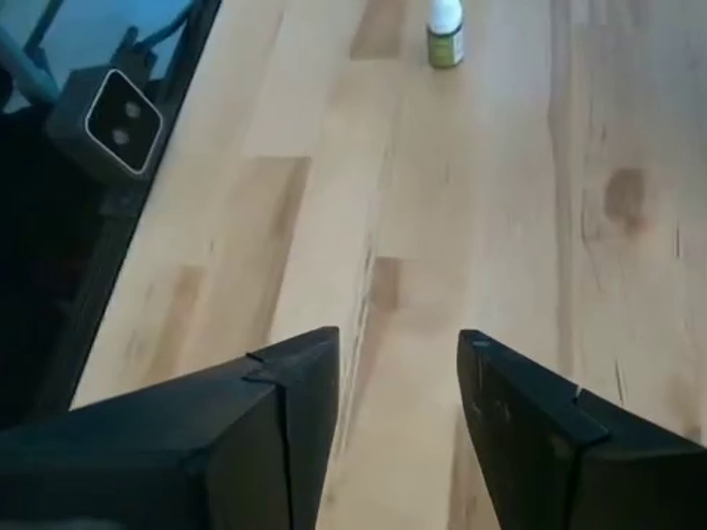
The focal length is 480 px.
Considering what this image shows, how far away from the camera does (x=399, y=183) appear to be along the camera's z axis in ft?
0.799

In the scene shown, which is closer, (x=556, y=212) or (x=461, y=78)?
(x=556, y=212)

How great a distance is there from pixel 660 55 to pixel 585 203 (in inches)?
3.84

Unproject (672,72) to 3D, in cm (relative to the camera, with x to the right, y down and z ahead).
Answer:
(16.0, -9.6, 23.5)

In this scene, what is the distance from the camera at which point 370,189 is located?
24.6 centimetres

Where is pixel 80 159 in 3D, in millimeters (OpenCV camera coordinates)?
(-143, -55, 249)

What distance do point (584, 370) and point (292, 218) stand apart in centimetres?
15.3

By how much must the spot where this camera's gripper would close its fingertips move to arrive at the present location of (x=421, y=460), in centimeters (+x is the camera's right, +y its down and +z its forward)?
(1.6, 5.9, 8.1)

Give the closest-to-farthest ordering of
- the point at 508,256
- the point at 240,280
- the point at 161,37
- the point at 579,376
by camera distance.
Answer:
1. the point at 579,376
2. the point at 508,256
3. the point at 240,280
4. the point at 161,37

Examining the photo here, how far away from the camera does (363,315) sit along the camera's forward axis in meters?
0.219

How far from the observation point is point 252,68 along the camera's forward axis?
302 mm

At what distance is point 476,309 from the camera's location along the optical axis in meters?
0.209

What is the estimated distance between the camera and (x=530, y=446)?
0.070m

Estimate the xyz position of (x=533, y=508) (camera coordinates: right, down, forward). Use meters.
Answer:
(0.027, 0.036, 0.070)

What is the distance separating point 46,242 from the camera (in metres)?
0.279

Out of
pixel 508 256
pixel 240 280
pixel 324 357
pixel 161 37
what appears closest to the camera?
pixel 324 357

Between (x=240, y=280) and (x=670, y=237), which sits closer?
(x=670, y=237)

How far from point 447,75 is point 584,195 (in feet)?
0.337

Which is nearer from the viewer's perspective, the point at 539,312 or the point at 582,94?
the point at 539,312

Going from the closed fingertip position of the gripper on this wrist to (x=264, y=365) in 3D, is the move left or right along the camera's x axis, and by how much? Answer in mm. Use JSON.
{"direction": "left", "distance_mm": 26}

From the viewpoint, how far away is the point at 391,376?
8.09 inches

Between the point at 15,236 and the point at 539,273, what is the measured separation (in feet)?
0.979

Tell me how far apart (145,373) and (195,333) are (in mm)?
31

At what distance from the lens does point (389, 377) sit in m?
0.205

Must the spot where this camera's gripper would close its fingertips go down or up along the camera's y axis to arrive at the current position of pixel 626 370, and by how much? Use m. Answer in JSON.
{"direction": "down", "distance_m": 0.023}

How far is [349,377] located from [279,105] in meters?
0.168

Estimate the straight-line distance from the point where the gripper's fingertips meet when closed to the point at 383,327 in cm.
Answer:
10.6
